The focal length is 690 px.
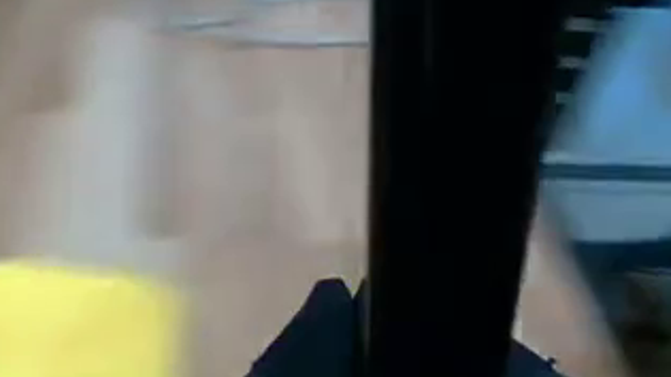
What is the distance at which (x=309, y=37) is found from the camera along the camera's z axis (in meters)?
0.59

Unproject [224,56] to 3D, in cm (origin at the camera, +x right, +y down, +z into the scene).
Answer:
(-9.0, -10.6, 55.7)

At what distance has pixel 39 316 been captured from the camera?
1.067 ft

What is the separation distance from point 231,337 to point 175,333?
0.03 m

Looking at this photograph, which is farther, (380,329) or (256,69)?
(256,69)

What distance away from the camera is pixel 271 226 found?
1.347ft

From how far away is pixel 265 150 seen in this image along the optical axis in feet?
1.54

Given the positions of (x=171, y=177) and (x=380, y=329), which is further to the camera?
(x=171, y=177)

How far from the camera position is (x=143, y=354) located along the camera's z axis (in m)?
0.32

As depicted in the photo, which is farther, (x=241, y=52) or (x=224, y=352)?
(x=241, y=52)

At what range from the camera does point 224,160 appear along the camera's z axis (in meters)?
0.45

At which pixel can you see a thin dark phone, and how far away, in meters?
(444, 130), 0.058 meters

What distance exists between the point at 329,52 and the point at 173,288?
0.30 metres

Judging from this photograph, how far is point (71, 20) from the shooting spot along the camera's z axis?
0.55 metres

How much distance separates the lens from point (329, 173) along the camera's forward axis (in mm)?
463

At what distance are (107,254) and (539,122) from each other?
33.9 cm

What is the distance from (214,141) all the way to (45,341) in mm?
187

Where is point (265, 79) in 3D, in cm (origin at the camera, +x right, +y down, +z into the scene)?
(-5.5, -8.5, 54.0)
